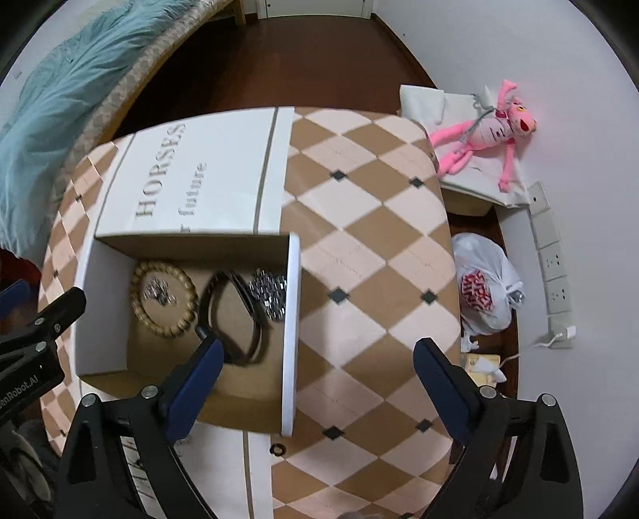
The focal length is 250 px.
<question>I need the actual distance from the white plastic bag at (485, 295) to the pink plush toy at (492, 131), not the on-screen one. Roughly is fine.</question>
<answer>45 cm</answer>
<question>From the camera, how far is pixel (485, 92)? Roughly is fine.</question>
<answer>49 cm</answer>
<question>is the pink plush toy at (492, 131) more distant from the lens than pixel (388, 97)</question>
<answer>No</answer>
